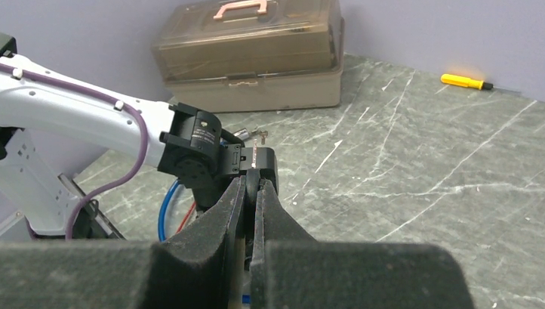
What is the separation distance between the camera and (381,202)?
58.7cm

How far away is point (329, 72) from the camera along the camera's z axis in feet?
2.22

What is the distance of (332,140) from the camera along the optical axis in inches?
27.55

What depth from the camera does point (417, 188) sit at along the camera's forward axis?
1.925ft

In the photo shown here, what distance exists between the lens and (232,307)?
0.07m

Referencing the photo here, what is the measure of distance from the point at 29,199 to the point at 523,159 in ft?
2.59

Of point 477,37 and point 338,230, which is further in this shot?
point 477,37

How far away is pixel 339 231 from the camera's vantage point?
0.57 m

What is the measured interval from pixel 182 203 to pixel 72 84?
15.17 inches

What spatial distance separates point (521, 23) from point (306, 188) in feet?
1.58

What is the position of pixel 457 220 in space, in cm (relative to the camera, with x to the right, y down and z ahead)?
(29.9, 10.6, 53.7)

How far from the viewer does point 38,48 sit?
0.67 m

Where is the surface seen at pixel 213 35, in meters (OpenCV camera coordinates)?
(-0.123, -0.251, 0.679)

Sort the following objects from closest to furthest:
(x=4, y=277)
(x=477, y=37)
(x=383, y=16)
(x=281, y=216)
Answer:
(x=4, y=277)
(x=281, y=216)
(x=477, y=37)
(x=383, y=16)

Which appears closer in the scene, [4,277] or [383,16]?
[4,277]

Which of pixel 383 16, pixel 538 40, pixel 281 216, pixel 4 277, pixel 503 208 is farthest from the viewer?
pixel 383 16

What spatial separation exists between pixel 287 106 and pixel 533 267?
52.5 cm

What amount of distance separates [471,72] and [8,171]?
839 mm

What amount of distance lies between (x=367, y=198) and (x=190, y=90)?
18.40 inches

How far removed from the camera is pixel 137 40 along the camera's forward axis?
82.0 centimetres

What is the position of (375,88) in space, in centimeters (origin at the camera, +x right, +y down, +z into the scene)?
(24.3, -15.7, 77.2)

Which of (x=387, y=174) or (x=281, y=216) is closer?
(x=281, y=216)

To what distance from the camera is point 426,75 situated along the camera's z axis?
2.488ft
